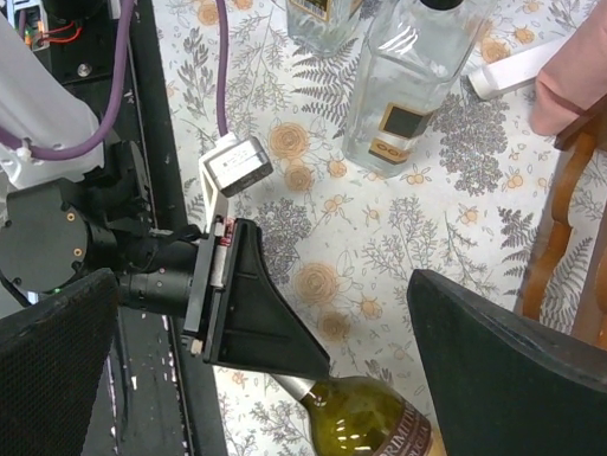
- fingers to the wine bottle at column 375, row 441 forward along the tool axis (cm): 2
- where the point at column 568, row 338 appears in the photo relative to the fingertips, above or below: below
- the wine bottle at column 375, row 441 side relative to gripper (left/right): right
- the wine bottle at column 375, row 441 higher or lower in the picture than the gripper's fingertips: lower
